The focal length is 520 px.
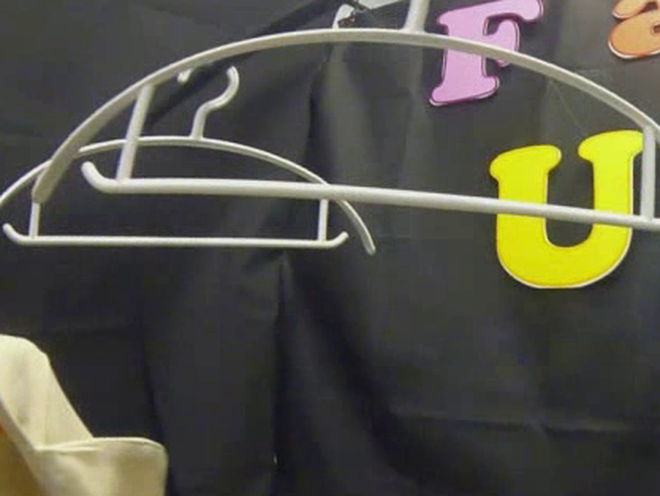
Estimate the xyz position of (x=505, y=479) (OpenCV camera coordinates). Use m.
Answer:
(0.268, 0.440, 0.730)

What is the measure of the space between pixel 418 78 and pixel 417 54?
8.6 cm

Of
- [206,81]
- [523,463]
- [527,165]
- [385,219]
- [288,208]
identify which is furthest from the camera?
[288,208]

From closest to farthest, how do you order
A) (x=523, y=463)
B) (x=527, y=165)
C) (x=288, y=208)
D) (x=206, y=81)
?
(x=206, y=81)
(x=523, y=463)
(x=527, y=165)
(x=288, y=208)

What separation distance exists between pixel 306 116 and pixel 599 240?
79.6 centimetres

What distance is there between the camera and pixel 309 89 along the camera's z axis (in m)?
1.27

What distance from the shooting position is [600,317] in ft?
2.30

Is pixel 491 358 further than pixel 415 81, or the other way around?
pixel 415 81

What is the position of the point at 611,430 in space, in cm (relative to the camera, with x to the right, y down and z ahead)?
(41.5, 32.0, 63.9)

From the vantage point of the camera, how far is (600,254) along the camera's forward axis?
28.82 inches

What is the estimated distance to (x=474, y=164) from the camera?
0.95 m

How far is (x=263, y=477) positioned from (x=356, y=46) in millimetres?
1179

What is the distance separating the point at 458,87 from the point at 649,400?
812mm

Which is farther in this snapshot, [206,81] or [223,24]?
[223,24]

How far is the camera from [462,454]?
2.597 ft

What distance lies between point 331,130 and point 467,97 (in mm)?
328

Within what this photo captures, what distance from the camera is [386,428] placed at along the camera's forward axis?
2.949 ft

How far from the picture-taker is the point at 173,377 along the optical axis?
3.048 feet

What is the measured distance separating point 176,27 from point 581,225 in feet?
3.35

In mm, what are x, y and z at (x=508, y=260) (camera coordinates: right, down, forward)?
(308, 23, 837)

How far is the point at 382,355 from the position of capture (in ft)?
3.11

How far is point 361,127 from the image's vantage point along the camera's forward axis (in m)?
1.16

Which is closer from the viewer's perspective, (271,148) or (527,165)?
(527,165)
